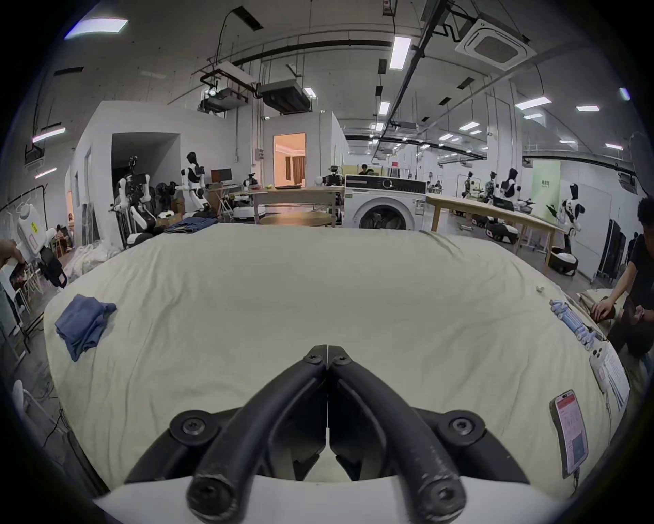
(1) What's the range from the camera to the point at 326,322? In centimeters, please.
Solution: 32.9 centimeters
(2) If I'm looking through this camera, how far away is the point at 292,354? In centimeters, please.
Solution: 26.0 centimeters
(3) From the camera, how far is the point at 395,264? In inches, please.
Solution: 21.6 inches
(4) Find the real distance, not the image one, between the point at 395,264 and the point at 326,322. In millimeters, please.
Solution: 315 millimeters
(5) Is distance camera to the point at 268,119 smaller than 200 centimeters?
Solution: no
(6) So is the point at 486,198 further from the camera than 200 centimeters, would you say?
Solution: yes
